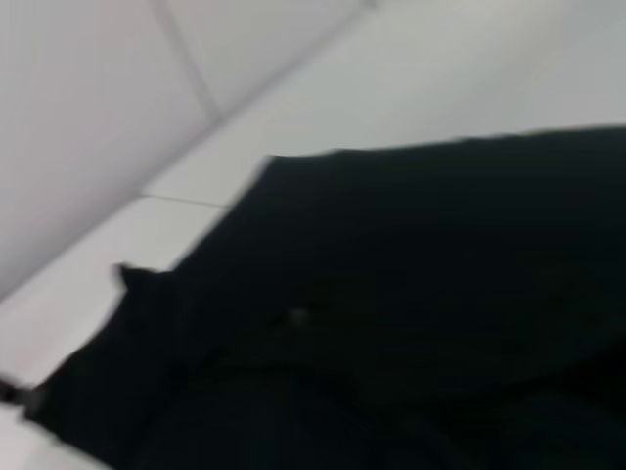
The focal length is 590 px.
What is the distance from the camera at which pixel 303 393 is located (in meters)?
0.403

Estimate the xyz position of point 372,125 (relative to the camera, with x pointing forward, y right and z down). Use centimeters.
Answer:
(72.0, 6.4, -13.4)

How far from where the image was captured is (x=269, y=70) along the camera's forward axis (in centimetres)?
101.3

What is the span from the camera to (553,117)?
567 mm

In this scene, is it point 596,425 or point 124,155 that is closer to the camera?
point 596,425

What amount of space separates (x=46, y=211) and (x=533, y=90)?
2.075 feet

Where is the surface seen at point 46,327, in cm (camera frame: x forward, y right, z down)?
(64.2, -29.3, 9.8)

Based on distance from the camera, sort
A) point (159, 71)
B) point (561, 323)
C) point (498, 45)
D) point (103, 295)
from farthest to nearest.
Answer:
point (159, 71) → point (498, 45) → point (103, 295) → point (561, 323)

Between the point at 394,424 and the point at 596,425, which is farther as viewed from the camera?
the point at 394,424

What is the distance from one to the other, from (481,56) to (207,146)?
41.3 centimetres

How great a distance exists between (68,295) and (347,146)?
365 millimetres

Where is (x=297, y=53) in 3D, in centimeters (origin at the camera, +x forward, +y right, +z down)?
(104.7, -3.7, -32.2)

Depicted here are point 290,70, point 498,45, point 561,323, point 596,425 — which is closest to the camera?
point 596,425

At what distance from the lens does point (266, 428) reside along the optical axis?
1.288 ft

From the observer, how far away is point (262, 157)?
2.573 feet

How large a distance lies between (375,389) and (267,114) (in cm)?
61.7

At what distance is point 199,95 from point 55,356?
19.21 inches

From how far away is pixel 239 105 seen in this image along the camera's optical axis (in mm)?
985

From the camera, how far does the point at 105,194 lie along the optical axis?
0.860 metres

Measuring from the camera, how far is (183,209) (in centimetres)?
75.2

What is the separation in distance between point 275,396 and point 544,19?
62.4cm

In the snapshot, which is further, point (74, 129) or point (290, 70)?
point (290, 70)

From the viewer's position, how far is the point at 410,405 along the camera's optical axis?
1.188ft
